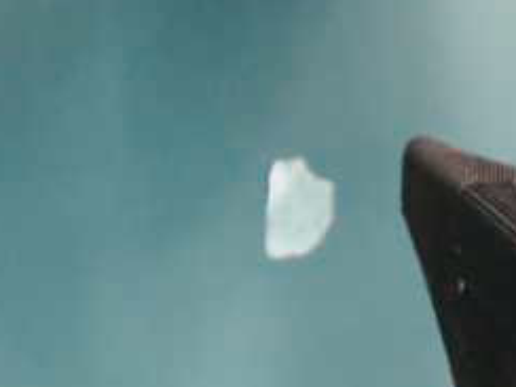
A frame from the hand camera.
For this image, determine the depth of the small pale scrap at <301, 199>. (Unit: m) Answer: 0.244 meters
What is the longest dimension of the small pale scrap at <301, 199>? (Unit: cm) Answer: 1.8 centimeters
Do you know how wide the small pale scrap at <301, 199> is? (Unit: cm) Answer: 1.2 centimeters
